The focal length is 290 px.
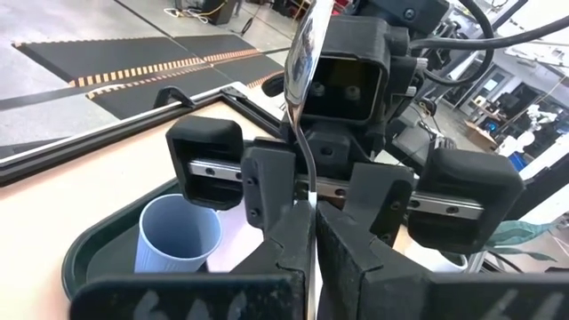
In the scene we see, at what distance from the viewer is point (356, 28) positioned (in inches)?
6.03

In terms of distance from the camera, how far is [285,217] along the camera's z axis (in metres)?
0.088

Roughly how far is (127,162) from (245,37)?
4893mm

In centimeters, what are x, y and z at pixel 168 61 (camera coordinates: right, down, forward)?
(-122.8, -105.1, 296.4)

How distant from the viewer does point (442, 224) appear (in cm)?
16.5

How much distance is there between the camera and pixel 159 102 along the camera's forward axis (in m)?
0.669

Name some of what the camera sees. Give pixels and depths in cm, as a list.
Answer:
- light-blue cup (178, 239): 33.7 cm

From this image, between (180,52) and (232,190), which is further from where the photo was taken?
(180,52)

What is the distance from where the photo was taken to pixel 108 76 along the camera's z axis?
2.300 meters

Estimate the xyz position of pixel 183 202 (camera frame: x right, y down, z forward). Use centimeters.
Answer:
(-11.5, 4.3, 32.0)

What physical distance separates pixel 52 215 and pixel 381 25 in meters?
0.432

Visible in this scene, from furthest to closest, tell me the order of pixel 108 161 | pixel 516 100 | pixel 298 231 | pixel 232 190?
pixel 516 100
pixel 108 161
pixel 232 190
pixel 298 231

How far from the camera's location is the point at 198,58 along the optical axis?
341.9 centimetres

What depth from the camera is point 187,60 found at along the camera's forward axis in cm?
321.2

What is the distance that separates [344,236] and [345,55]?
100 mm

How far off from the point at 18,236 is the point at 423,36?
0.454 meters

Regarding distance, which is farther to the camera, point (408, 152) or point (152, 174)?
point (408, 152)

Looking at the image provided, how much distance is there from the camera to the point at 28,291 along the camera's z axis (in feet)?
0.969
